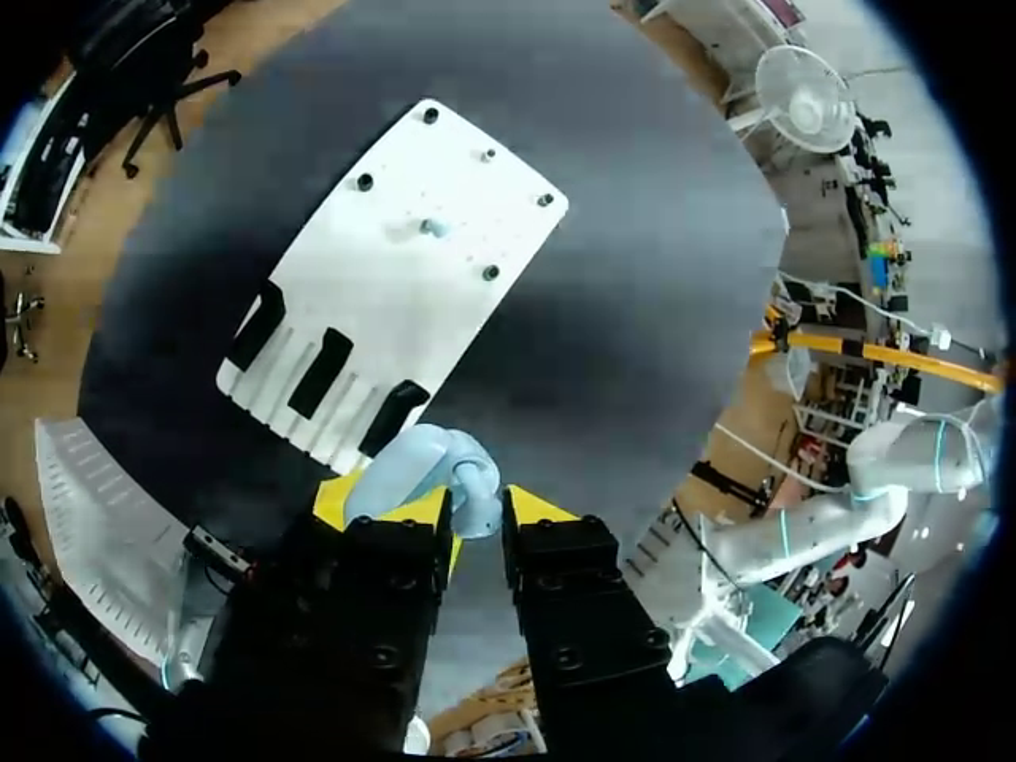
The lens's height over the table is 0.258 m.
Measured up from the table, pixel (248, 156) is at 0.000 m.
